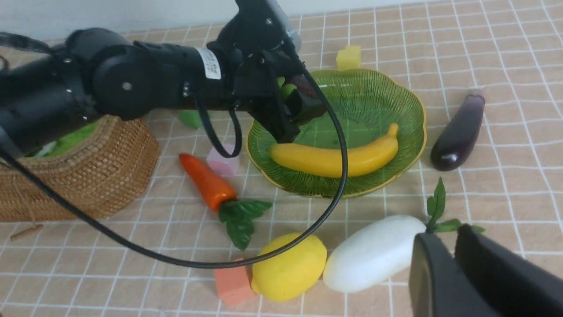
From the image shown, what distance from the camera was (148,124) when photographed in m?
0.681

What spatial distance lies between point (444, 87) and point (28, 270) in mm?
649

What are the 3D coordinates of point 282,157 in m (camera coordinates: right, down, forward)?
(-0.010, -0.011, 0.543)

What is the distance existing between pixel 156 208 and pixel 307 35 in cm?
43.0

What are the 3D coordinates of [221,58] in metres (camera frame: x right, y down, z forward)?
(-0.062, -0.097, 0.361)

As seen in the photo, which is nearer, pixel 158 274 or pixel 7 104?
pixel 7 104

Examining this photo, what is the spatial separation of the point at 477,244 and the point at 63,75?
29.0 cm

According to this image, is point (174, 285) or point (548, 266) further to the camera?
point (174, 285)

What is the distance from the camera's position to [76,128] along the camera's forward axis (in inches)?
12.16

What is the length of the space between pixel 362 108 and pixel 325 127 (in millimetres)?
64

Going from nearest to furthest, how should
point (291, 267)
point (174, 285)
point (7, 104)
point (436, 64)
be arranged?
point (7, 104) → point (291, 267) → point (174, 285) → point (436, 64)

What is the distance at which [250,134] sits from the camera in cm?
57.1

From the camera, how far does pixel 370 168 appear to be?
0.519m

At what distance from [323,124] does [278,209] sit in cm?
16.2

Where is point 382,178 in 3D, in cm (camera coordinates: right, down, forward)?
(11.9, 1.7, 51.5)

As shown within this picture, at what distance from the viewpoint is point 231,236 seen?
0.495 m

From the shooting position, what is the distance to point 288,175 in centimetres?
55.4

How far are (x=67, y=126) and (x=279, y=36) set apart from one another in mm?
193

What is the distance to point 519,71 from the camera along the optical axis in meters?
0.611

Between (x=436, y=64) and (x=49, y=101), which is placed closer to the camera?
(x=49, y=101)

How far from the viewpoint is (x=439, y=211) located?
1.526 ft

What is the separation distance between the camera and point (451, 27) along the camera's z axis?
2.314 ft

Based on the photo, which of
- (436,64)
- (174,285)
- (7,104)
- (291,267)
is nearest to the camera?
(7,104)
